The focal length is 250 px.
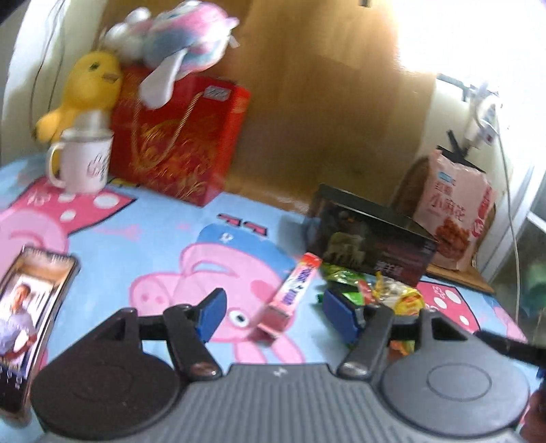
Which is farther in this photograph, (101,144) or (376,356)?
(101,144)

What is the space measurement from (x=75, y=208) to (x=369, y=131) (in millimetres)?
519

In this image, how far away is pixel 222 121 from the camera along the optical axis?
13.16 inches

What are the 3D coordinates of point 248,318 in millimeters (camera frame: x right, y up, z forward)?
(-28, -77, 221)

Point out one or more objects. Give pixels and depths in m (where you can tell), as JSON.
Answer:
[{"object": "white mug", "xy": [84, 164], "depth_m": 0.270}, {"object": "red gift box", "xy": [177, 143], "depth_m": 0.349}, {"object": "big pink snack bag", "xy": [450, 215], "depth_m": 0.457}, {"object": "phone", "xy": [27, 307]}, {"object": "dark open tin box", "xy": [372, 235], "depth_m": 0.340}, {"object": "pink candy stick box", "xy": [290, 296], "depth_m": 0.230}]

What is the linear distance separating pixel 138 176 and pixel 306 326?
1.156 feet

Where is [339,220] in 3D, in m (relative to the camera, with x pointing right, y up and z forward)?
(0.080, 0.018, 0.333)

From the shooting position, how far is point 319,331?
233 mm

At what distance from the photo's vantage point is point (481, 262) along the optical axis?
2.041 ft

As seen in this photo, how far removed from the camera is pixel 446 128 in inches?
18.28

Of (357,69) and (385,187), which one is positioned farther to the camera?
(385,187)

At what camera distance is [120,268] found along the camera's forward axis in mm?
212

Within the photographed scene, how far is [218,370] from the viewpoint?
0.059m

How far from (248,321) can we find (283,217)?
0.871ft

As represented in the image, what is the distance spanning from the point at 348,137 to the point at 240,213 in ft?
0.848

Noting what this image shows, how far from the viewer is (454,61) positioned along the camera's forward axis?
1.250ft

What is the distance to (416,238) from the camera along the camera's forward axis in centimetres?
34.2

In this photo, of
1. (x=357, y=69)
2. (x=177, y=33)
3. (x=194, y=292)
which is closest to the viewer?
(x=194, y=292)
